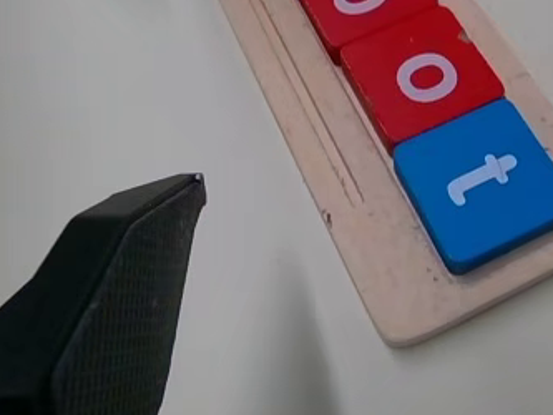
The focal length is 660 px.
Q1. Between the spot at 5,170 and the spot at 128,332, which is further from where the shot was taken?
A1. the spot at 5,170

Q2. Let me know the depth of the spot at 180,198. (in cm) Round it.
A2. about 10 cm

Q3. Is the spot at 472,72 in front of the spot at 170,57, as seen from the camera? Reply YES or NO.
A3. YES

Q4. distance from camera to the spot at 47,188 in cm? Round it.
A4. about 18 cm

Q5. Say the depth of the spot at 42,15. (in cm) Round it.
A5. about 20 cm

